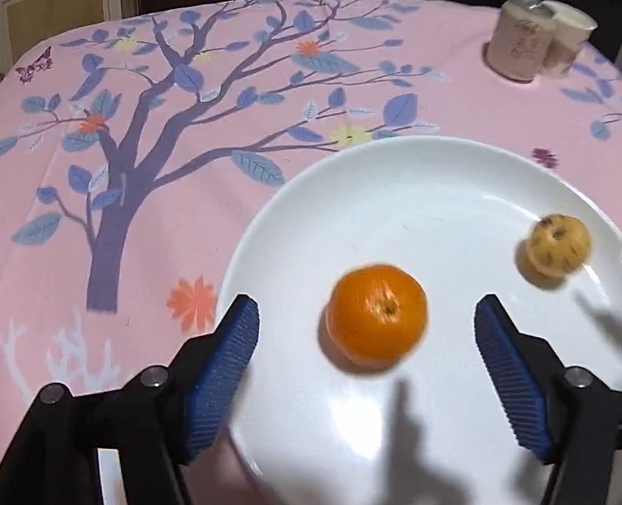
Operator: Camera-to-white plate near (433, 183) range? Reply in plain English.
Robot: 23.5 centimetres from the camera.
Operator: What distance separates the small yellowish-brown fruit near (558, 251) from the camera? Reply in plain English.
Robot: Its depth is about 18.1 centimetres.
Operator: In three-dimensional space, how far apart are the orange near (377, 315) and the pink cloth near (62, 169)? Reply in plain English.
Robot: It's about 26.7 centimetres.
